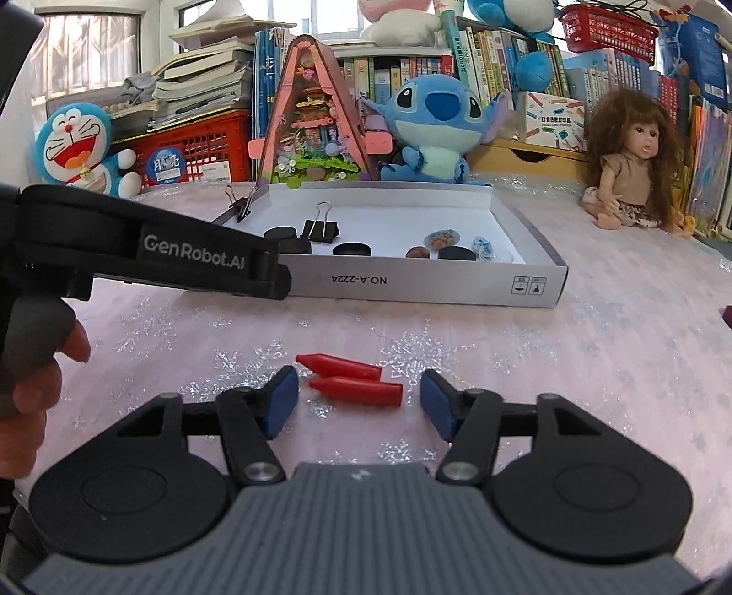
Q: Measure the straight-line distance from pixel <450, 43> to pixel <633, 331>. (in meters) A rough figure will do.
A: 0.55 meters
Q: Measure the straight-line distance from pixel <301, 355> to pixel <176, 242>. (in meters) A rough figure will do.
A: 0.11 meters
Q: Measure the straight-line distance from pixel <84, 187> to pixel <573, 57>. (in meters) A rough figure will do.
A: 1.01 meters
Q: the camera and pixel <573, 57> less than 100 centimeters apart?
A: yes
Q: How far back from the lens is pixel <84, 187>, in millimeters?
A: 462 millimeters
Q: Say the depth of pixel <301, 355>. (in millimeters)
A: 179 millimeters
